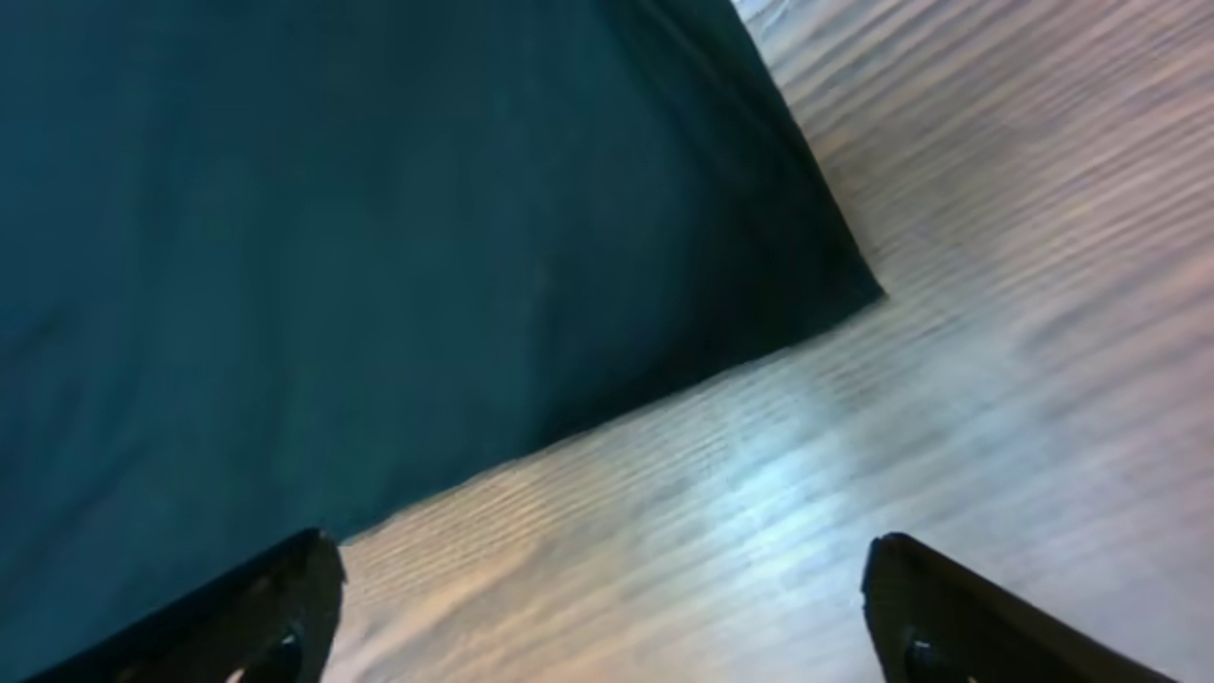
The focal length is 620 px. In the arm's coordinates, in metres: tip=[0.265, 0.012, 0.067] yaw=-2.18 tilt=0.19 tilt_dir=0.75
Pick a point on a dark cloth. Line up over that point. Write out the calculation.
Dark cloth: at (406, 226)
Going straight down, the gripper lands at: (656, 355)
Offset right in the image ≈ -0.072 m
Offset up in the image ≈ 0.031 m
Image right, in the arm's axes = (cos(yaw), sin(yaw)) = (cos(-2.18), sin(-2.18)) = (-0.572, -0.820)
Image up, in the arm's axes = (-sin(yaw), cos(yaw)) = (0.820, -0.572)
Move = offset right × image right + offset up × image up = -0.072 × (-0.572, -0.820) + 0.031 × (0.820, -0.572) = (0.067, 0.041) m
New position = tip + move = (0.265, 0.012) + (0.067, 0.041) = (0.332, 0.053) m
Length of the move = √(0.067² + 0.041²) = 0.079 m
Lined up to begin with (within 0.02 m)? 0.079 ≥ 0.02, so no
